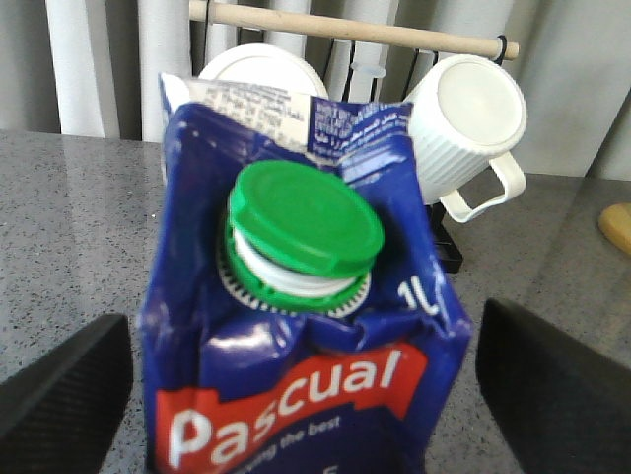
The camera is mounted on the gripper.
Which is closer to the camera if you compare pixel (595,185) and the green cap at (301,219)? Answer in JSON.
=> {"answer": "green cap at (301,219)"}
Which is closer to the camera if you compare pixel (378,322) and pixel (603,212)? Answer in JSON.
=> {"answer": "pixel (378,322)"}
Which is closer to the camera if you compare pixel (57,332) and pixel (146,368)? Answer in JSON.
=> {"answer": "pixel (146,368)"}
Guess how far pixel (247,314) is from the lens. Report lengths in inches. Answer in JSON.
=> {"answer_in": 3.3}
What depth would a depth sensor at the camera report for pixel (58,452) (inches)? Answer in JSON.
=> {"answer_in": 2.9}
